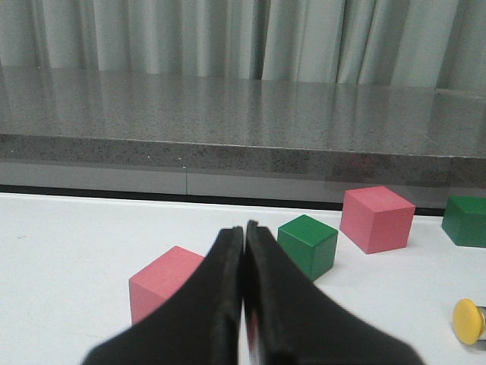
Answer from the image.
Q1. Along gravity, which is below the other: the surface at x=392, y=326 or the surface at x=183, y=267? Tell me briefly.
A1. It's the surface at x=392, y=326.

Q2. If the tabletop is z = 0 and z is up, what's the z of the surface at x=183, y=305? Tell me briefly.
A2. Its height is 217 mm.

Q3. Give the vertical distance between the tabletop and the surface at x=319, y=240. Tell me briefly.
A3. Its height is 50 mm.

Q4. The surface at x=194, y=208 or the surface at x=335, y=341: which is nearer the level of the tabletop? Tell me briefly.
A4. The surface at x=194, y=208 is lower.

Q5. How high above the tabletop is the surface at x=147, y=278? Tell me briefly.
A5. Its height is 62 mm.

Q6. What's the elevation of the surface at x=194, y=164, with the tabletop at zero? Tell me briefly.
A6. Its height is 64 mm.

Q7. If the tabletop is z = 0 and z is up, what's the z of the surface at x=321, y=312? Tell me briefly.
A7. It's 219 mm up.

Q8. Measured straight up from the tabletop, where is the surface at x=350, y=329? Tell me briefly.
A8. It's 220 mm up.

